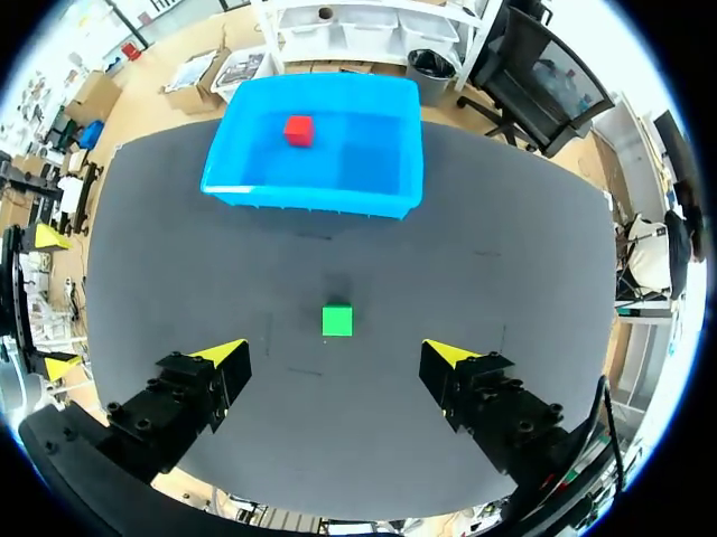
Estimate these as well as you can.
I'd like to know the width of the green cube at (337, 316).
Something like 2.9 cm.
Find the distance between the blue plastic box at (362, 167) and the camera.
27.3 cm from the camera.
